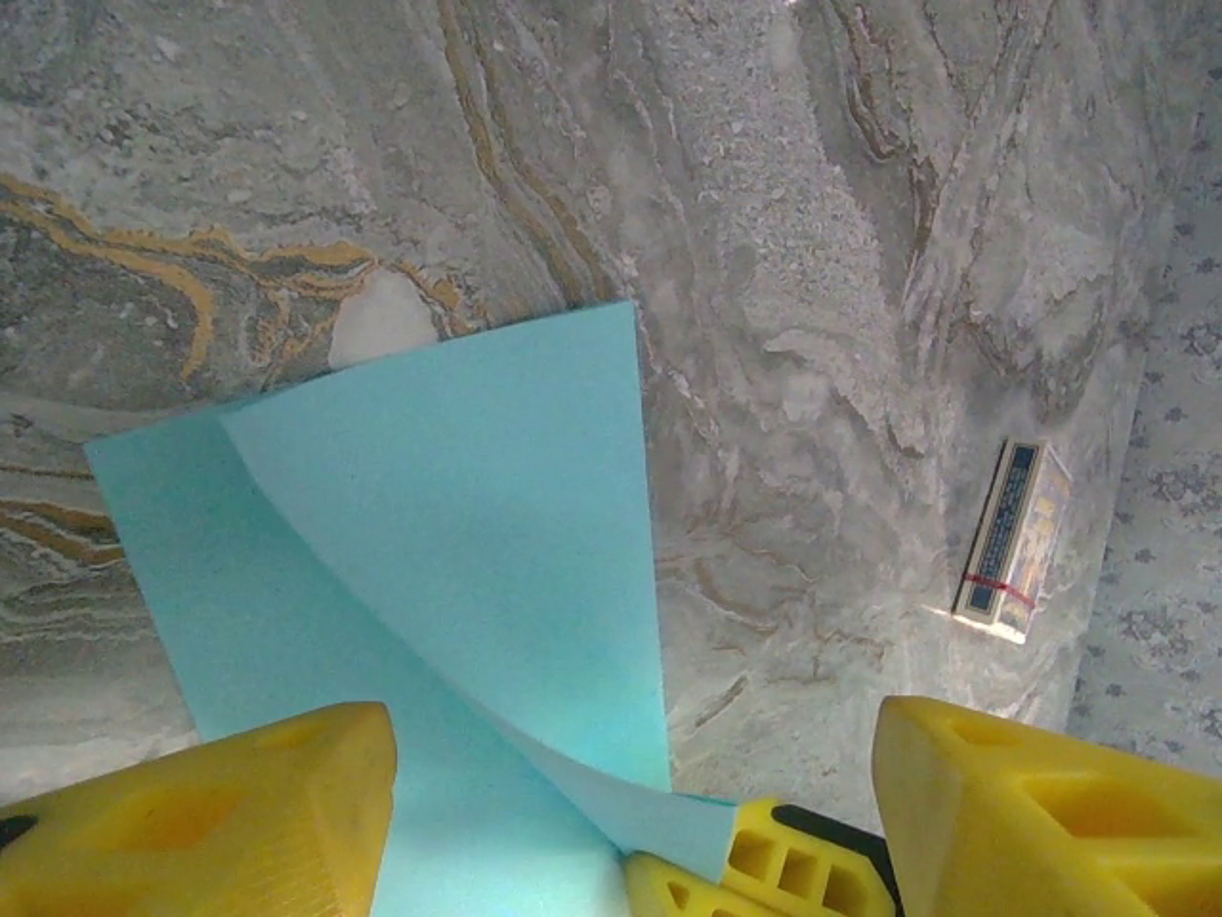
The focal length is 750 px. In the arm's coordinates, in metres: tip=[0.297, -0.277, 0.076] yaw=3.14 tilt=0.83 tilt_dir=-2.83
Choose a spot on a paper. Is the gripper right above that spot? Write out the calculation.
Paper: at (413, 530)
Spot straight below the gripper: (386, 604)
Gap right in the image: about 0.006 m
Gap up in the image: about 0.012 m
Image right, in the arm's axes = (cos(yaw), sin(yaw)) = (cos(3.14), sin(3.14)) = (-1.000, 0.002)
Image up, in the arm's axes = (-sin(yaw), cos(yaw)) = (-0.002, -1.000)
Move = gap right * image right + gap up * image up = 0.006 * (-1.000, 0.002) + 0.012 * (-0.002, -1.000) = (-0.006, -0.012) m
Target = tip + move = (0.297, -0.277) + (-0.006, -0.012) = (0.291, -0.289) m
Length of the move = sqrt((-0.006)^2 + (-0.012)^2) = 0.013 m
Lined up (within 0.02 m)? 0.013 < 0.02, so yes
